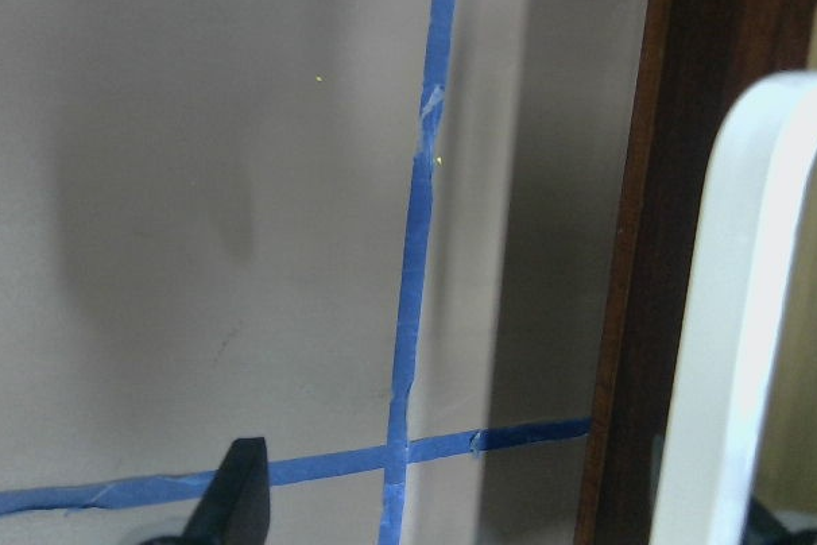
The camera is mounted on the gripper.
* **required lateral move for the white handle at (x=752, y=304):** right
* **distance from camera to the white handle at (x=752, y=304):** 4.8 inches
